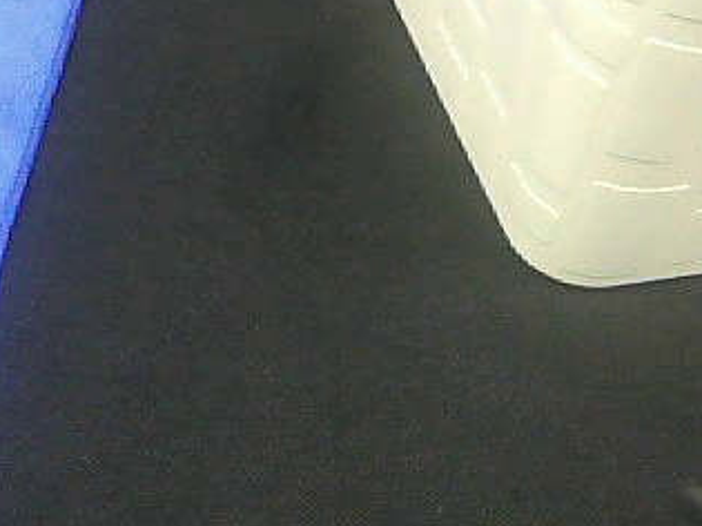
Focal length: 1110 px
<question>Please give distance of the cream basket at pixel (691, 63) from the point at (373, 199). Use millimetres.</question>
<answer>157 mm</answer>
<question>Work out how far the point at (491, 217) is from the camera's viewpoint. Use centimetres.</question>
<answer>47.6 cm</answer>
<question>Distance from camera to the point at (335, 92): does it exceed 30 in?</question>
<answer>no</answer>
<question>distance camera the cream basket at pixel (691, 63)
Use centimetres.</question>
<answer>35.6 cm</answer>
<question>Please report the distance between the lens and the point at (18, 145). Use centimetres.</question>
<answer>47.8 cm</answer>
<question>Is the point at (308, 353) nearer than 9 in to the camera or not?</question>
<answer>no</answer>
